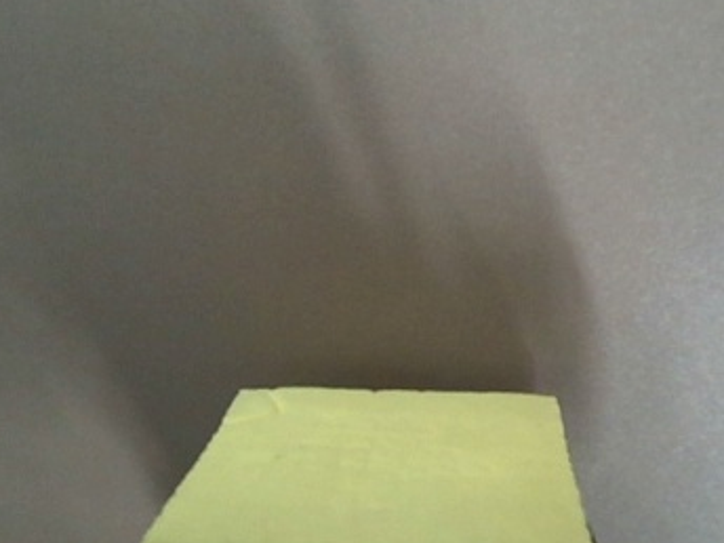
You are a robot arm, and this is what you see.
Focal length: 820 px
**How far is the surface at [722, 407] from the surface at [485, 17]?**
9.3 cm

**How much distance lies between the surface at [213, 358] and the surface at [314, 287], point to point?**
2.7 cm

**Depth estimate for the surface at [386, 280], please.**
16.8 cm

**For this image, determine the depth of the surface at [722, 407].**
16.3 cm

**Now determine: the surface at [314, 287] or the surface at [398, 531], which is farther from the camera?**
the surface at [314, 287]

